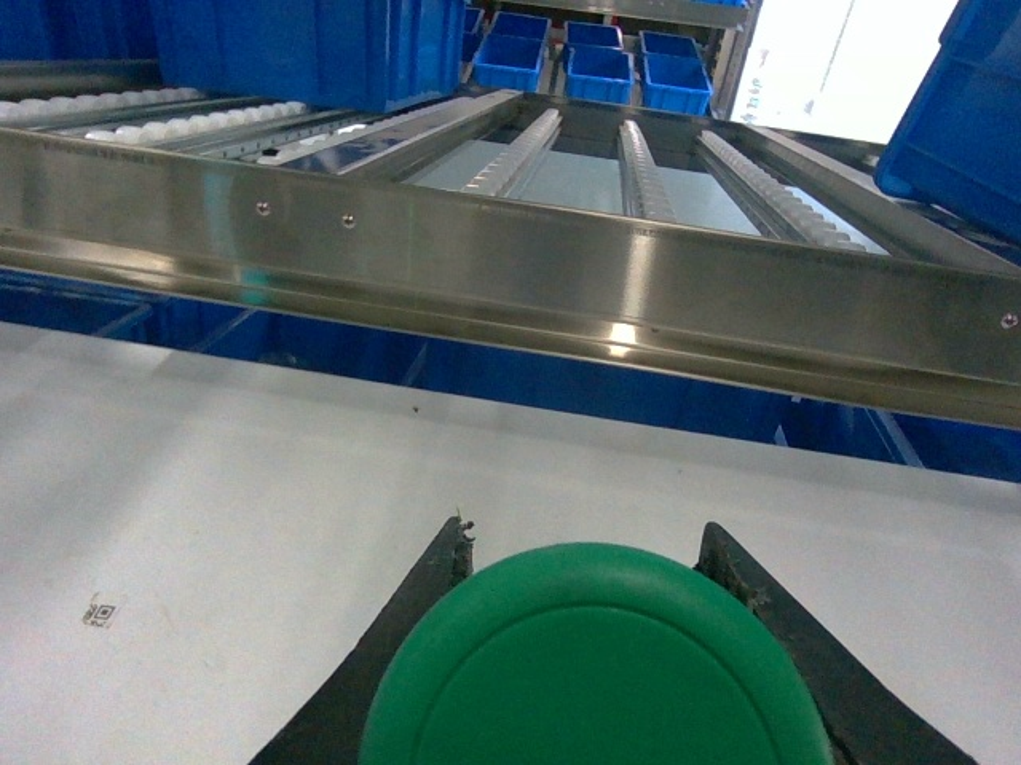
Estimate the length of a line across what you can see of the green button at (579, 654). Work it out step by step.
True size ≈ 4.4 cm
Endpoints: (398, 654), (785, 654)
Size in the image = 785 − 398 = 387 px
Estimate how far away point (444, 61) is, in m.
1.070
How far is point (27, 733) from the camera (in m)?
0.290
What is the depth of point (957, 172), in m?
0.520
